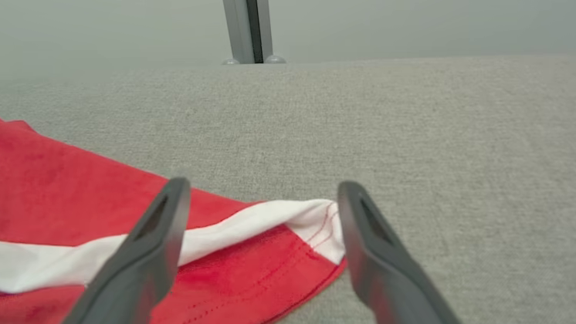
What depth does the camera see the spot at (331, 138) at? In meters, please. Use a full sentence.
The spot at (331, 138) is at a depth of 0.232 m.
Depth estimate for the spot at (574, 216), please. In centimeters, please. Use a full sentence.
From the lens, the spot at (574, 216) is about 17.4 cm away.
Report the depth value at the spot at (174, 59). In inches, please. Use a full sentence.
In this image, the depth of the spot at (174, 59) is roughly 25.8 in.
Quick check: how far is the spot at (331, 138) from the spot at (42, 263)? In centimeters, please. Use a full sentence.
A string stretched from the spot at (331, 138) to the spot at (42, 263) would measure 16.3 cm.
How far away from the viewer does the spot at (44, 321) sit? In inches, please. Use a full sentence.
In this image, the depth of the spot at (44, 321) is roughly 5.5 in.
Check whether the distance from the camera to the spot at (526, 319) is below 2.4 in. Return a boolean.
false
